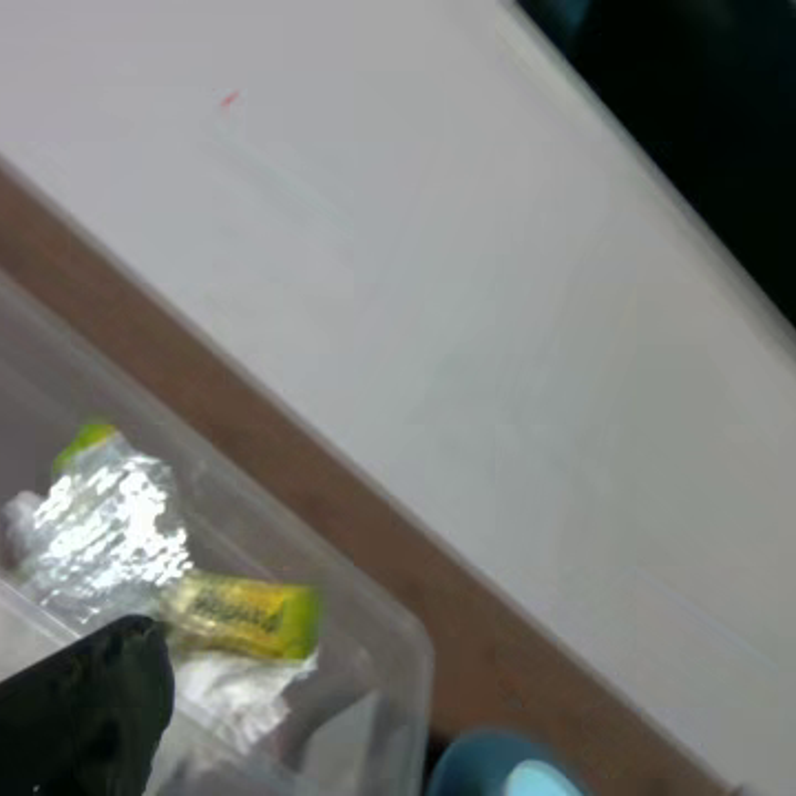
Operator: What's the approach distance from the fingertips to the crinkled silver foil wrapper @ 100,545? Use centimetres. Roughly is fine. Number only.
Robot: 19
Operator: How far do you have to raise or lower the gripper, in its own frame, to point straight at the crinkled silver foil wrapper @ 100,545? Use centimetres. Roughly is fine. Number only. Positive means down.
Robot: 13
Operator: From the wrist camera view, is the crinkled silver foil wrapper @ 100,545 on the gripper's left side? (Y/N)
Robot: Y.
